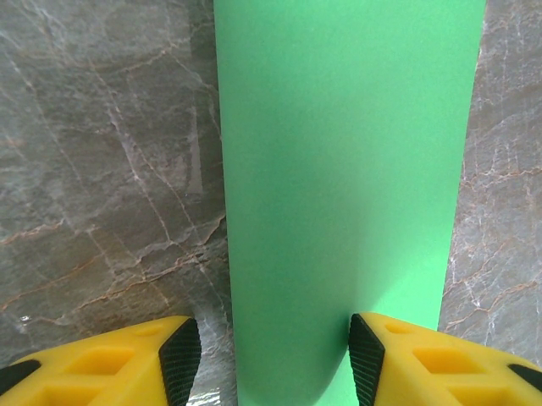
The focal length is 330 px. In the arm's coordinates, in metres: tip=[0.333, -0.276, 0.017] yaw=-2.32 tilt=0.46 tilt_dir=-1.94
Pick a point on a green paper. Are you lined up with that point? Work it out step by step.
Green paper: pixel (345, 93)
Spot straight below the gripper: (271, 326)
Offset right in the picture ≈ 0.021 m
Offset up in the picture ≈ 0.062 m
Picture right, in the arm's axes = (cos(yaw), sin(yaw)) = (cos(-2.32), sin(-2.32)) = (-0.681, -0.732)
Picture up, in the arm's axes = (-sin(yaw), cos(yaw)) = (0.732, -0.681)
Move = offset right · picture right + offset up · picture up = 0.021 · (-0.681, -0.732) + 0.062 · (0.732, -0.681) = (0.031, -0.058) m
Target = tip + move = (0.333, -0.276) + (0.031, -0.058) = (0.364, -0.334) m
Length of the move = √(0.031² + (-0.058)²) = 0.066 m
Lined up (within 0.02 m)? 0.066 ≥ 0.02, so no
